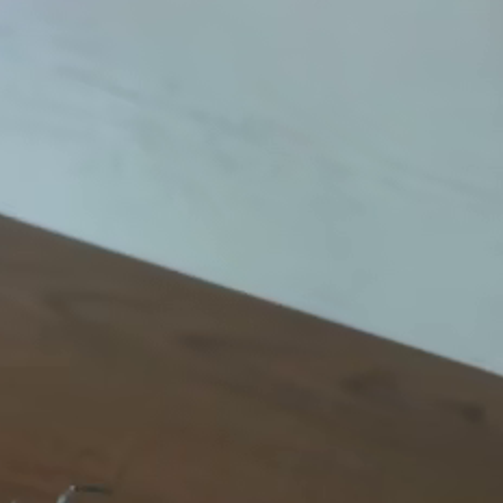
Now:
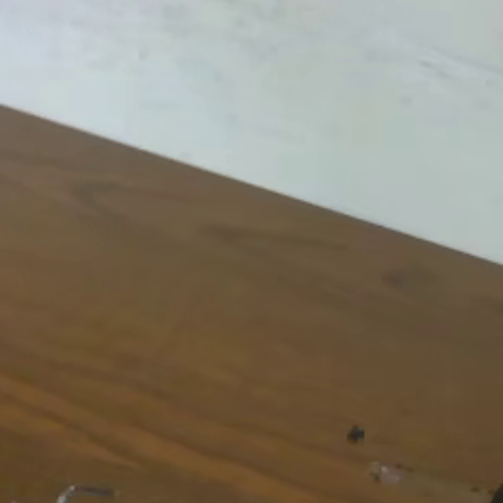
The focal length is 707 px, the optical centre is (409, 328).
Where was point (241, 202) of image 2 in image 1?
[210, 305]
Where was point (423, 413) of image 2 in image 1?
out of view
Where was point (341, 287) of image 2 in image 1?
[304, 394]
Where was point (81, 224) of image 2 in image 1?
[50, 334]
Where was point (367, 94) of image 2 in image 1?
[333, 204]
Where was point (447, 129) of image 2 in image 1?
[409, 237]
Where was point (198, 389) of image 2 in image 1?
out of view
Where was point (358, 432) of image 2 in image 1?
out of view
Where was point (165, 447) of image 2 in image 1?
out of view
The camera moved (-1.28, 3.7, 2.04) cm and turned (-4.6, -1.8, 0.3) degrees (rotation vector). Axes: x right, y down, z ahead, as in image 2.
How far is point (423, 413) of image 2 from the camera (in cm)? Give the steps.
Match in image 1: out of view, so can't triangulate
Depth by eye ≈ 41.3 cm
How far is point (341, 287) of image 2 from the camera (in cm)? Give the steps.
Match in image 1: (304, 394)
Lens distortion: small
With the camera's turn undone = (304, 394) rotated by (4.6, 1.8, -0.3) degrees = (327, 337)
Parallax in y = 337 − 287 = 50 px
Pixels from centre = 337 − 328 = 9 px
Depth = (focal length × move down − pixels from centre × move ahead) ÷ parallax = (707 × 3.7 − 9 × 2.04) ÷ 50 = (2615.9 − 18.36) ÷ 50 = 2597.54 ÷ 50 = 52.0 cm
